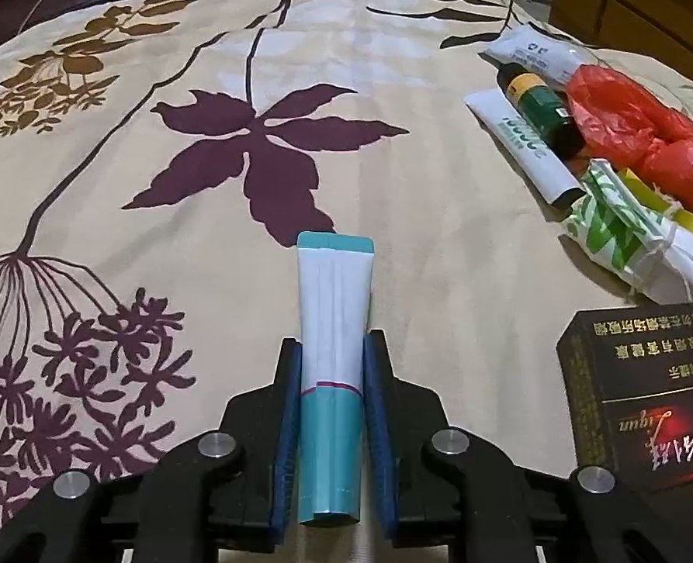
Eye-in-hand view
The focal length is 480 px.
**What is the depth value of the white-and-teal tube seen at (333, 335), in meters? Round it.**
0.12

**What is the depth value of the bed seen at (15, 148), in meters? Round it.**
0.22

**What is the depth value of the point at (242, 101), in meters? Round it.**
0.24

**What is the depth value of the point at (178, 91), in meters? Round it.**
0.25

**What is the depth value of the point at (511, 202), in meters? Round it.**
0.19

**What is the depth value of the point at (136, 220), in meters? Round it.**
0.18

